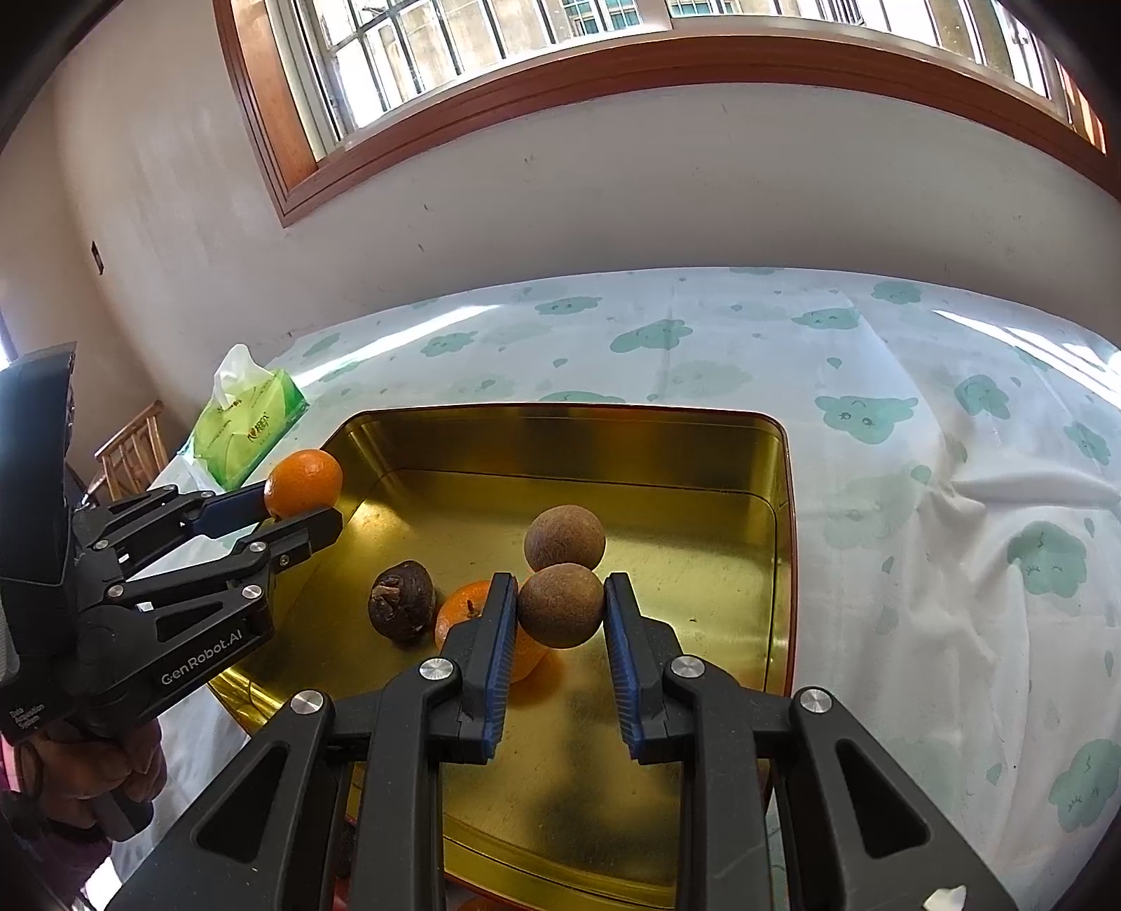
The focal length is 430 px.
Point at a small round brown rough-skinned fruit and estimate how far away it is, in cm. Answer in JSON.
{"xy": [562, 599], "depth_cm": 10.5}
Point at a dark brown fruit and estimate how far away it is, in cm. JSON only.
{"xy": [403, 596], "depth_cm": 17.1}
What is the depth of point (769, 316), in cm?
30.9
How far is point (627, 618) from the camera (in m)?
0.096
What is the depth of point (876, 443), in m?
0.190
